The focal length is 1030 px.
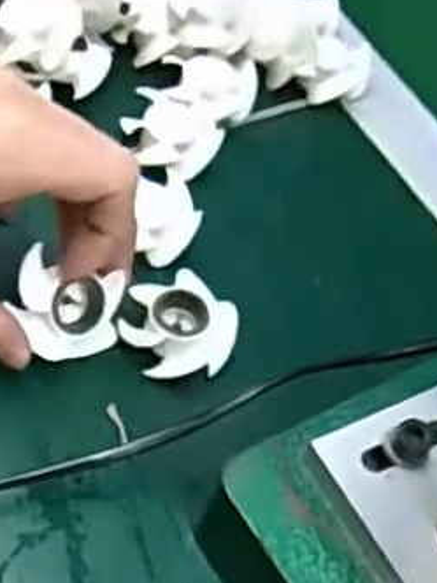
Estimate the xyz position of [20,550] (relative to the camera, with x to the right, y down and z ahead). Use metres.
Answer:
(-0.069, 0.091, 0.348)

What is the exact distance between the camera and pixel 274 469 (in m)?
0.340

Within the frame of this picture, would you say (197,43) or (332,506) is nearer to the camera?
(332,506)

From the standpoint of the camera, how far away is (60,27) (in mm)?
453

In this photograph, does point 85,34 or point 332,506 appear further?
point 85,34

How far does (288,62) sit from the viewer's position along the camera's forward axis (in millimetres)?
499

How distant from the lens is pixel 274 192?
1.557 feet

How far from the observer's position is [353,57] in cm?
52.2

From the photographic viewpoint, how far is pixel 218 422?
1.203ft

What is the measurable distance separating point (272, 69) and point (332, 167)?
0.182 ft

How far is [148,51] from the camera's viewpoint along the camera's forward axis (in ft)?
1.633

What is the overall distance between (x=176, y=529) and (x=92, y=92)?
0.211 metres

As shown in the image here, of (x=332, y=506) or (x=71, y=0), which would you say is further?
(x=71, y=0)

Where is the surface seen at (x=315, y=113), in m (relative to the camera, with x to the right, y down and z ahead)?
(0.045, -0.083, 0.508)

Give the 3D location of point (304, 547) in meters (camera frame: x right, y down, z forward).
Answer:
(0.028, 0.082, 0.325)

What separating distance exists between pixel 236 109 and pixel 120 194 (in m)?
0.153

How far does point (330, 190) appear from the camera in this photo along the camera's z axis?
19.17 inches

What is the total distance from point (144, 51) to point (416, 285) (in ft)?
0.549

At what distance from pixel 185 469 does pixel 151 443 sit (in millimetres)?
28

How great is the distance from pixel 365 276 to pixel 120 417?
0.456 ft

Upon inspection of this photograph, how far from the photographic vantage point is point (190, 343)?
398mm
